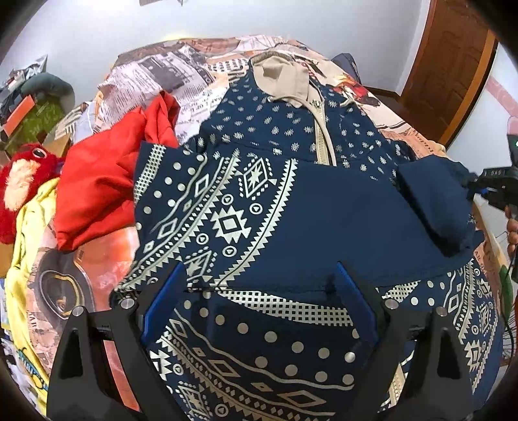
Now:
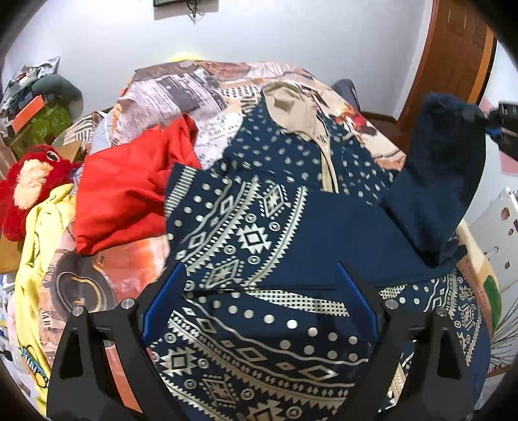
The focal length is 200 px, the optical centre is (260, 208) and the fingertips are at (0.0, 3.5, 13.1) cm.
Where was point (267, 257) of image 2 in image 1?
[245, 248]
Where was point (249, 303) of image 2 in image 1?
[220, 307]
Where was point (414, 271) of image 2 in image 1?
[429, 264]
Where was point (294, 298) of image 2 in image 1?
[275, 302]
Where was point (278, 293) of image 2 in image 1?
[256, 295]
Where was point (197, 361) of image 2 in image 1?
[172, 367]
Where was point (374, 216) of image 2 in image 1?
[380, 194]
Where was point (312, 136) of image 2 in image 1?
[303, 102]
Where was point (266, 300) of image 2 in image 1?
[241, 303]
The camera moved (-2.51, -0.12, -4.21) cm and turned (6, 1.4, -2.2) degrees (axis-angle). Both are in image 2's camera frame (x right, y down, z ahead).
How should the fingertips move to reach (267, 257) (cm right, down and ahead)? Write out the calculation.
In image 1: (245, 248)
Lens distortion: small
Without the rotation = (245, 248) rotated by (-6, -1.4, 2.2) degrees = (238, 270)
Disparity in x = 238 - 267 = -29 px
Pixels from centre = 238 - 260 = -22 px
Depth = (focal length * move right - pixels from centre * move ahead) / disparity = (200 * (-2.51) - (-22) * (-4.21)) / (-29) = (-502 - 92.62) / (-29) = -594.62 / (-29) = 20.5 cm
Right of the camera = (x - centre x) * depth / focal length = (267 - 260) * 20.5 / 200 = 0.7 cm
Down from the camera = (y - centre y) * depth / focal length = (257 - 208) * 20.5 / 200 = 5.0 cm
From the fingertips = (right, down, depth) - fingertips = (0.7, 5.0, 20.5) - (0.0, 3.5, 13.1) = (0.7, 1.5, 7.4) cm
Between the fingers? no
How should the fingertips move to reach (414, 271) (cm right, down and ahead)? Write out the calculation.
In image 1: (429, 264)
Lens distortion: too large to triangulate
Estimated depth: about 17.9 cm
Right of the camera: about 18.7 cm
Down from the camera: about 7.6 cm
From the fingertips = (right, down, depth) - fingertips = (18.7, 7.6, 17.9) - (0.0, 3.5, 13.1) = (18.7, 4.1, 4.8) cm
Between the fingers? no
